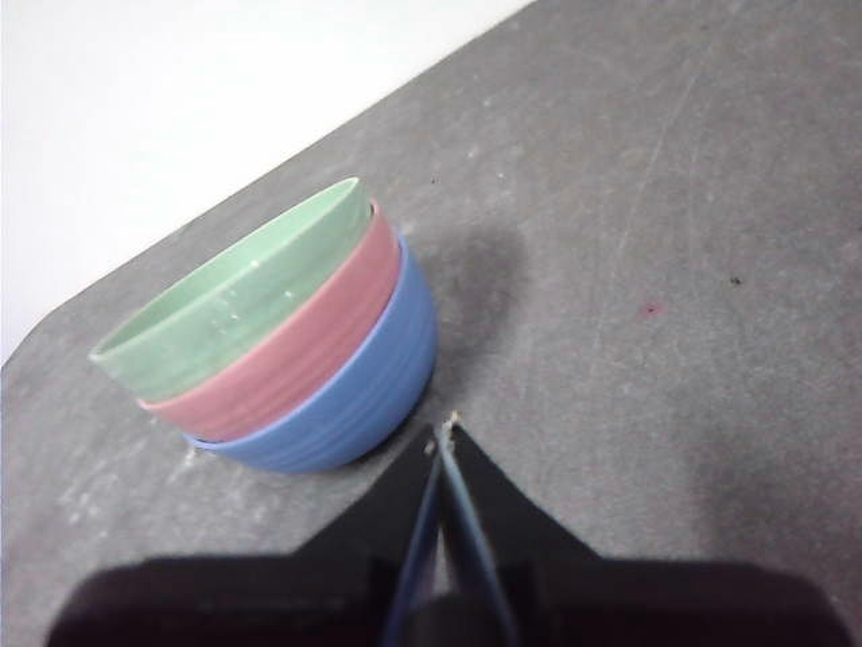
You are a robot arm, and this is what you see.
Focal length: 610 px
Operator: Measure how far the blue bowl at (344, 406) is from the gripper's fingertips. [centimetres] Leave out the unit.
Robot: 13.6
